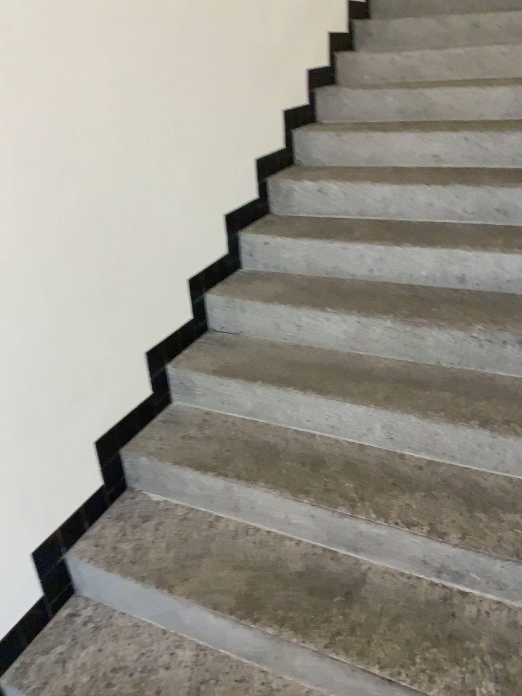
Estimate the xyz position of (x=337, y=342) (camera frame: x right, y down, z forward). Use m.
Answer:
(0.26, 0.01, 1.98)

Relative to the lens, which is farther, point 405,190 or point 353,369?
point 405,190

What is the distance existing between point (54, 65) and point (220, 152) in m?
0.85

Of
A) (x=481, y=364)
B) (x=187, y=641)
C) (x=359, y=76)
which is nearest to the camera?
(x=187, y=641)

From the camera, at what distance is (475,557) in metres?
1.42

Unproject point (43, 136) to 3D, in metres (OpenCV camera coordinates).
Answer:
(-0.52, -0.49, 1.38)

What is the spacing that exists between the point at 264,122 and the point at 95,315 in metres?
1.27

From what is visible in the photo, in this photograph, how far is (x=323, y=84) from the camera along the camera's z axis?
2.94 metres

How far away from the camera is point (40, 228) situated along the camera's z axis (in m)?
1.41

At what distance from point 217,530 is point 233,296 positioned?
2.83ft

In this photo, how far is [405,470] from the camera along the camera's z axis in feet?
5.39

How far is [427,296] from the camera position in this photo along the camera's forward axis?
6.57 ft

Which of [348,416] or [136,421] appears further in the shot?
[136,421]

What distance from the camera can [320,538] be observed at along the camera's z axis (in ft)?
5.23

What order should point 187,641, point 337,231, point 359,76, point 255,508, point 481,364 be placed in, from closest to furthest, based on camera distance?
1. point 187,641
2. point 255,508
3. point 481,364
4. point 337,231
5. point 359,76

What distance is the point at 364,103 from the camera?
2.80m

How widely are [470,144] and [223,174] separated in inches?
42.7

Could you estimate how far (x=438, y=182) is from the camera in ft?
7.73

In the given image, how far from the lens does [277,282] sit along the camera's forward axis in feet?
7.31

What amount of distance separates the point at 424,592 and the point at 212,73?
177cm

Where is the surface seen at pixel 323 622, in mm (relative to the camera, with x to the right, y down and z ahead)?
(153, 679, 1391)

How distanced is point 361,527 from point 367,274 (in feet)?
3.25
